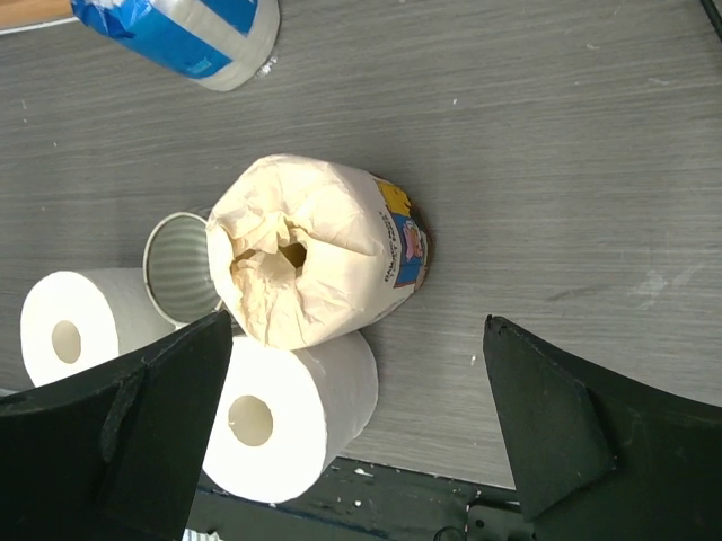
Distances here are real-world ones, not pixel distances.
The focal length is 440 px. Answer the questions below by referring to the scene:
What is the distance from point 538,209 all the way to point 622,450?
0.265 metres

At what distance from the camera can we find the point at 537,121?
1.009 feet

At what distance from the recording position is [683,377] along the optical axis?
0.285 meters

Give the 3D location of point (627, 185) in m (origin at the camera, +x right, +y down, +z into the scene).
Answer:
(0.176, -0.056, 0.290)

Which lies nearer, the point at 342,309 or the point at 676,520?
the point at 676,520

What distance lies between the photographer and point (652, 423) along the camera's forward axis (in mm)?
62

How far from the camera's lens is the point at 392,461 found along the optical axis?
1.180 ft

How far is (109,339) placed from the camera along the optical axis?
325 millimetres

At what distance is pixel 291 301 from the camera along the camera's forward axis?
25.2 centimetres

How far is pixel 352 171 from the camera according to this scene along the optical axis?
26.4 centimetres

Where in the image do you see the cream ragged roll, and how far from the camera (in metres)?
(310, 254), 0.244 metres

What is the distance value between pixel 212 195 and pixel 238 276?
18.3 centimetres

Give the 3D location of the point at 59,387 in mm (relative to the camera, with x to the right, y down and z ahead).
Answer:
(-57, 22, 82)

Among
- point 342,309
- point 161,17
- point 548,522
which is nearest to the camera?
point 548,522

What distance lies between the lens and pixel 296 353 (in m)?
0.274

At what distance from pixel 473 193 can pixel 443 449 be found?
0.651 feet

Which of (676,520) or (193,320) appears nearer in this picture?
(676,520)

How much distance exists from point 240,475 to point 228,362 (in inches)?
7.14
